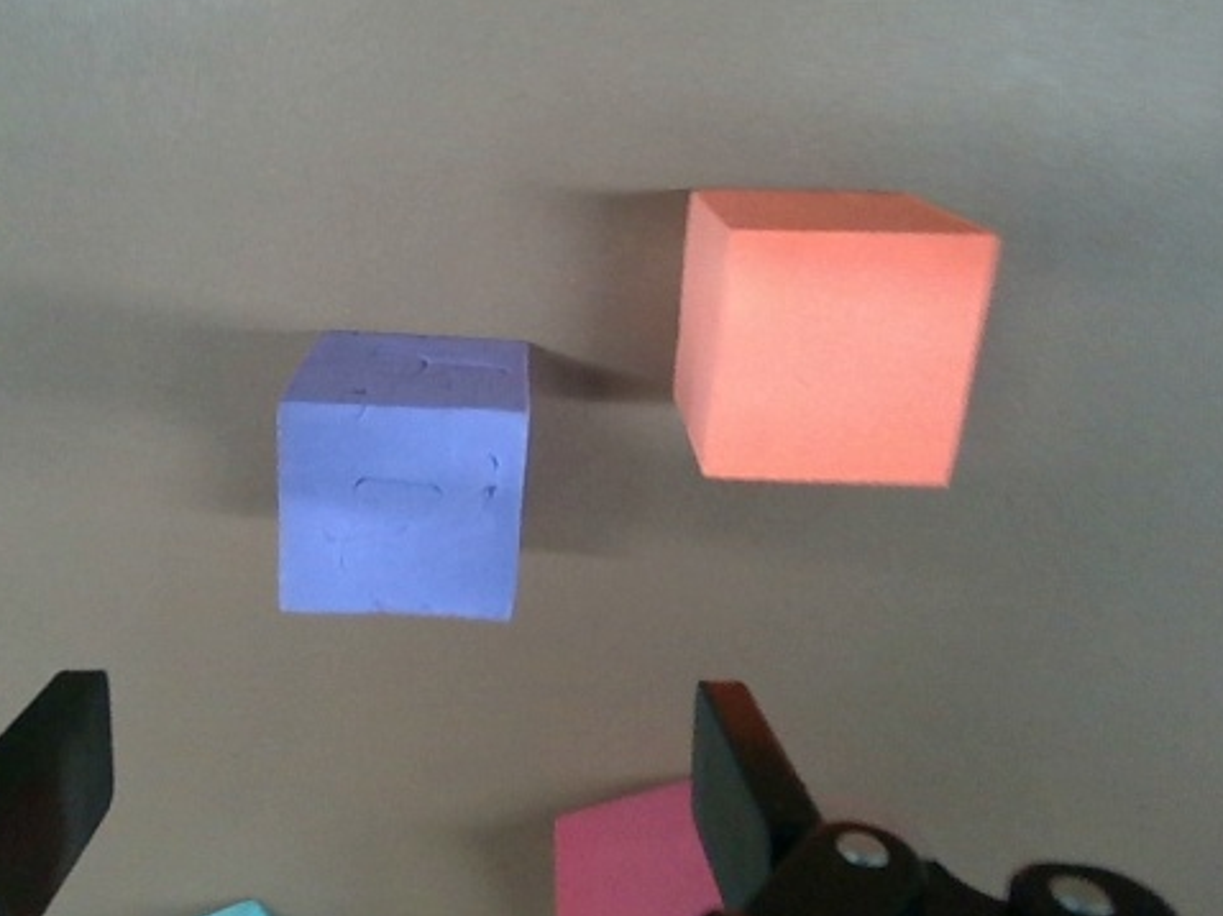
> To find the pink cube at (630, 866) in the image after spotting the purple block at (397, 426), should I look right or left?
right
> Reading the scene left to right like a line of text, which comes first, the pink cube at (630, 866) or the purple block at (397, 426)?
the purple block
> Where should a text box go to avoid covering the orange block at (830, 305), left or right?
left
> Which side border of the image, right or left, has less space between it and the orange block at (830, 305)?
right
